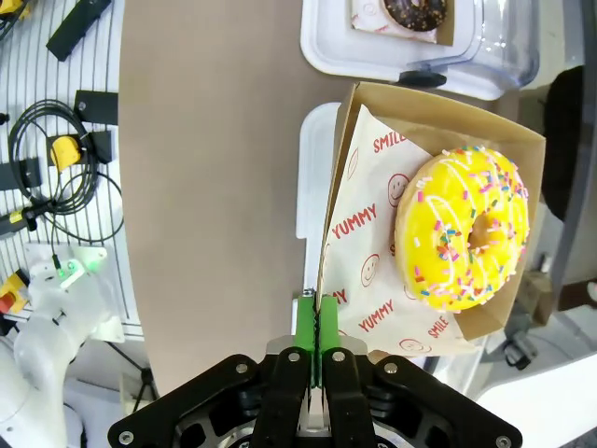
Range to point (534,40) (mm)?

259 millimetres

Straight-line distance, point (399,75) to point (534,40) (mm)?

180 millimetres

What is the distance between the camera and point (399,75) (mm)?

383 millimetres

which is deeper point (107,222) or point (99,363)

point (99,363)

Please tell me whether point (24,289) or point (454,217) is farther from the camera.

point (24,289)

depth from camera for point (145,358)
Answer in mm.

1643 millimetres

So how far is point (454,217) from point (145,358) (mm)?

1897 millimetres

